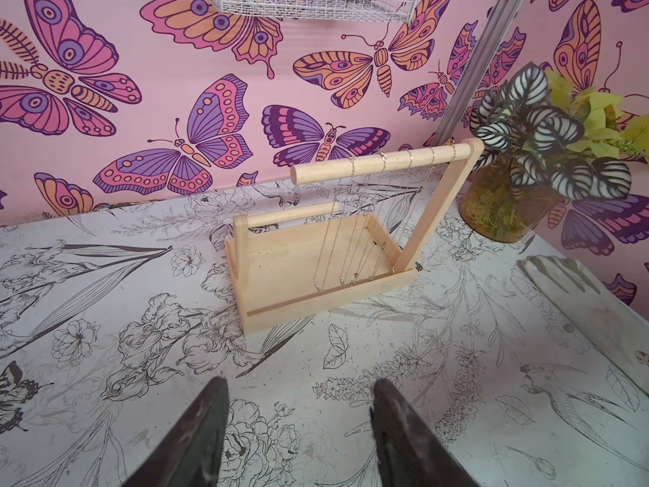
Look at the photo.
the round dowel crossbar at pixel column 316, row 171 lateral position vs fingertips:
0.5 inches right.
the pale wooden jewelry display stand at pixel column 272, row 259 lateral position vs fingertips:
2.1 inches left.
forward distance from fingertips along the approach axis to the round dowel crossbar at pixel column 316, row 171:
7.6 inches.
